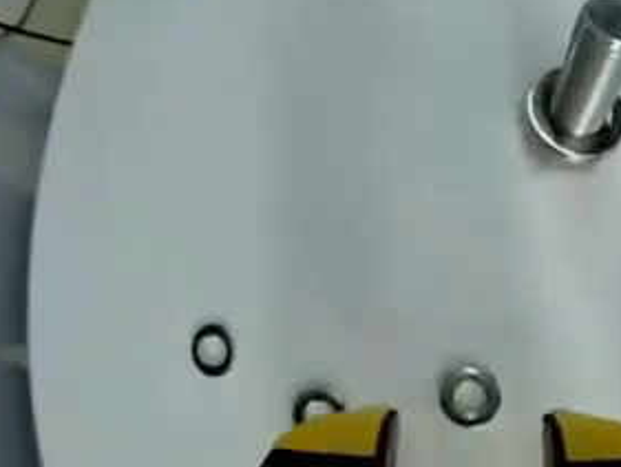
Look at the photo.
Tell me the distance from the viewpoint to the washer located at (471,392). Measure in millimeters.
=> Around 134 mm.
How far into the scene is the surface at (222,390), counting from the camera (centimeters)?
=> Around 16.0 cm.
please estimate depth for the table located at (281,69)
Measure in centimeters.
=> Around 19.1 cm.
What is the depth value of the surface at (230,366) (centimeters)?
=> Around 16.1 cm.
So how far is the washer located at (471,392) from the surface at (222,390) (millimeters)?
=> Around 86 mm.
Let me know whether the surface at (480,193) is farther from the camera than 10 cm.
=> Yes.
